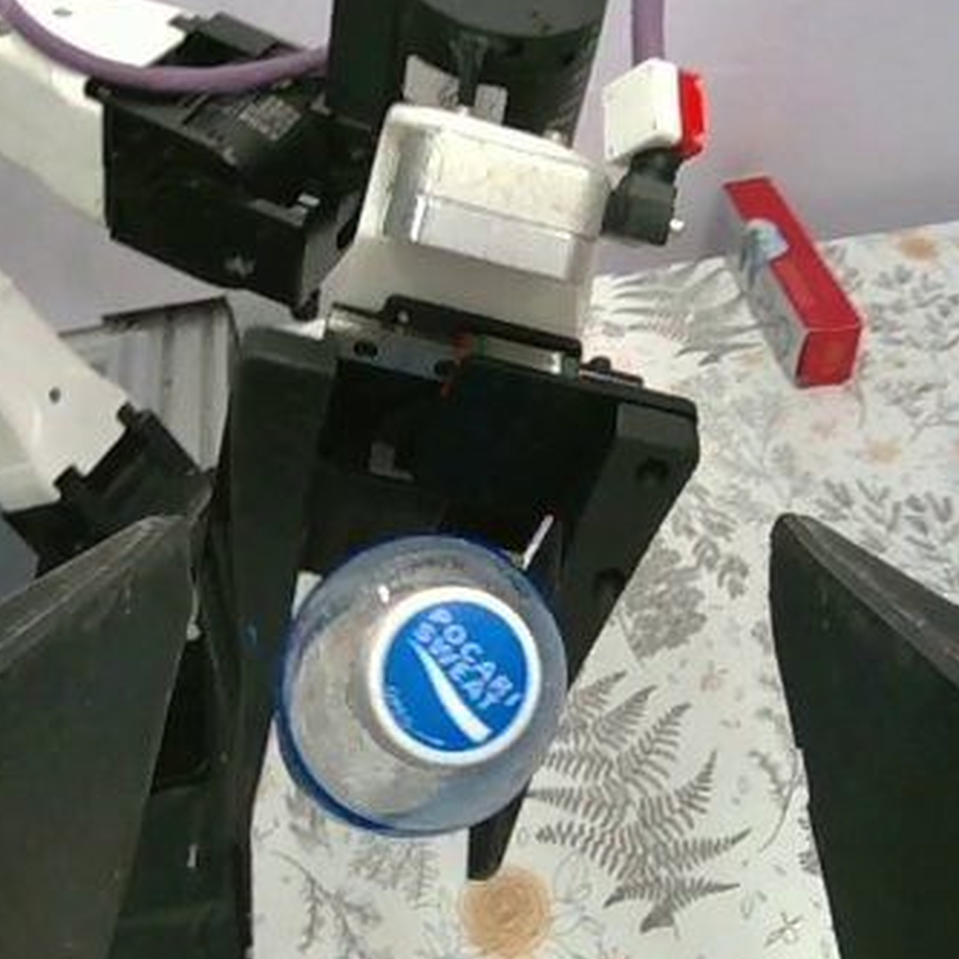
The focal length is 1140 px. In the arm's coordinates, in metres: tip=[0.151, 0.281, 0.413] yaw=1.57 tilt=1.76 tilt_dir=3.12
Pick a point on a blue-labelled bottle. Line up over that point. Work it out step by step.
Blue-labelled bottle: pixel (419, 698)
Going straight down, the gripper lands at: (500, 759)
Offset right in the image ≈ -0.012 m
Offset up in the image ≈ 0.008 m
Image right, in the arm's axes = (cos(yaw), sin(yaw)) = (cos(1.57), sin(1.57)) = (0.001, 1.000)
Image up, in the arm's axes = (-sin(yaw), cos(yaw)) = (-1.000, 0.001)
Move = offset right × image right + offset up × image up = -0.012 × (0.001, 1.000) + 0.008 × (-1.000, 0.001) = (-0.008, -0.012) m
Goal = tip + move = (0.151, 0.281) + (-0.008, -0.012) = (0.143, 0.269) m
Length of the move = √((-0.008)² + (-0.012)²) = 0.014 m
Already lined up (within 0.02 m)? 0.014 < 0.02, so yes
